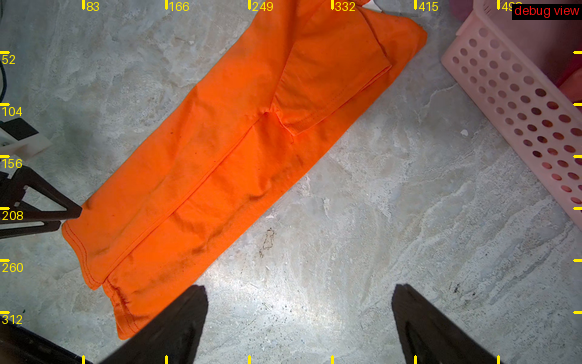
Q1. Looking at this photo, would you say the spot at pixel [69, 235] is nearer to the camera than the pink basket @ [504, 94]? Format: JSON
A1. {"value": false}

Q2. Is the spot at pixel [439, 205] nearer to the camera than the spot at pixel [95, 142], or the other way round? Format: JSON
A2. {"value": "spot at pixel [439, 205]"}

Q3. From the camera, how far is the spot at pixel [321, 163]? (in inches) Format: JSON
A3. {"value_in": 11.0}

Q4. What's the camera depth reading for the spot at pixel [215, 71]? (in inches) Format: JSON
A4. {"value_in": 11.8}

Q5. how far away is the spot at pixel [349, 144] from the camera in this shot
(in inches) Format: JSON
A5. {"value_in": 10.9}

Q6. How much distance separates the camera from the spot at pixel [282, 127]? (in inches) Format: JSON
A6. {"value_in": 11.3}

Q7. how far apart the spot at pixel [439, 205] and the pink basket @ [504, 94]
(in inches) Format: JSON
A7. {"value_in": 5.0}

